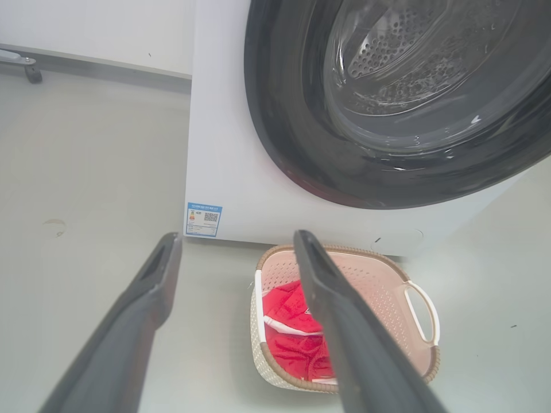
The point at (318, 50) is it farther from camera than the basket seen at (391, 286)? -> no
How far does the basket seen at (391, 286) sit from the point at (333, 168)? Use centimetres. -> A string stretched from the point at (333, 168) to the basket seen at (391, 286) would measure 28.6 centimetres.
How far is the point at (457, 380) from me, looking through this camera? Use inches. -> The camera is separated from the point at (457, 380) by 24.3 inches.
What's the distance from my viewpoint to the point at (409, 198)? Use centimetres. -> The point at (409, 198) is at a depth of 50.1 centimetres.
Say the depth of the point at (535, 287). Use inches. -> In this image, the depth of the point at (535, 287) is roughly 34.6 inches.
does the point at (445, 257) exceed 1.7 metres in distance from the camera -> no
